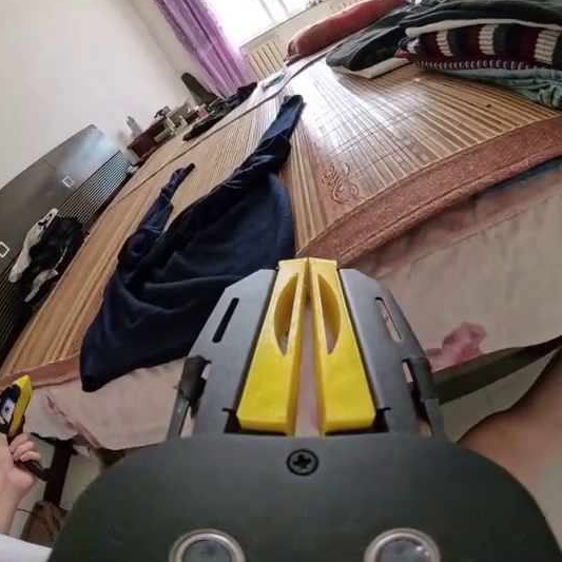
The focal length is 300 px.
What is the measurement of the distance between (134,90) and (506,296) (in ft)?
13.279

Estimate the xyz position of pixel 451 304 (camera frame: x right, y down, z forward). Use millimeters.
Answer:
(161, 27, 254)

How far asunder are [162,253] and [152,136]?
8.631ft

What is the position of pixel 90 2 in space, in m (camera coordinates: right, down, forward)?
(-2.712, -3.439, 2.304)

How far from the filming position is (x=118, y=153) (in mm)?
2410

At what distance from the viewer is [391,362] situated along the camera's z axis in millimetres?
72

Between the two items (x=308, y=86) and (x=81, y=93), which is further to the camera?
(x=81, y=93)

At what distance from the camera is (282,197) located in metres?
0.455

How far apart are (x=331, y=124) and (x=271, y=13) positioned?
4.643m

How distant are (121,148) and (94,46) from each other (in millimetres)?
1486

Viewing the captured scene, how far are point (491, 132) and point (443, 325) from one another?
0.720 feet

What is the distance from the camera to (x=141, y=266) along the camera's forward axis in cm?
58.2

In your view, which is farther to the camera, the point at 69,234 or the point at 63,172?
the point at 63,172

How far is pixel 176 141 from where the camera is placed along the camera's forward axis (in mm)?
1932

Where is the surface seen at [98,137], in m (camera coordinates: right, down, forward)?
(-1.724, -1.225, 2.244)

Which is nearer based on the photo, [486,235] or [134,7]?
[486,235]

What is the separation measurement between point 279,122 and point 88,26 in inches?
148.91

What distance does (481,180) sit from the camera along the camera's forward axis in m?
0.210

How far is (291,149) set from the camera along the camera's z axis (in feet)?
1.932

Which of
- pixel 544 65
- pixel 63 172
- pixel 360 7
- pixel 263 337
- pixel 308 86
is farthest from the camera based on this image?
pixel 63 172

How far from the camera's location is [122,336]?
1.540ft

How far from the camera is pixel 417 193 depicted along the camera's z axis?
253mm

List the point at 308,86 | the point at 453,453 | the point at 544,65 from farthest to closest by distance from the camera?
the point at 308,86 > the point at 544,65 > the point at 453,453
